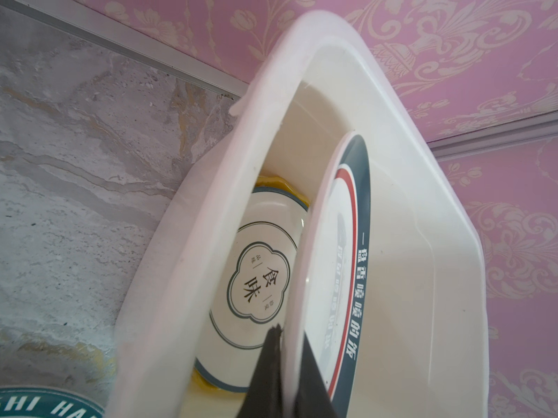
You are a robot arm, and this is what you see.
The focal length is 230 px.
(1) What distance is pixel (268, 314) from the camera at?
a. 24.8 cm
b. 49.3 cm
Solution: a. 24.8 cm
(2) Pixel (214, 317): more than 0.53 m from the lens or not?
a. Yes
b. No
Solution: b. No
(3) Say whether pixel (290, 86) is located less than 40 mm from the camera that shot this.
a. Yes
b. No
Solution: b. No
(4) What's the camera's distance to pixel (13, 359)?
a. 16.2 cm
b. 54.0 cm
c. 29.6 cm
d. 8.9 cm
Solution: a. 16.2 cm
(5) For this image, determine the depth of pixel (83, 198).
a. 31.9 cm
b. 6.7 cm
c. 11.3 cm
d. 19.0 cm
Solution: d. 19.0 cm
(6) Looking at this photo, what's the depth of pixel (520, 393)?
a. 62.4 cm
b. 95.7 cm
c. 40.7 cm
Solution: c. 40.7 cm
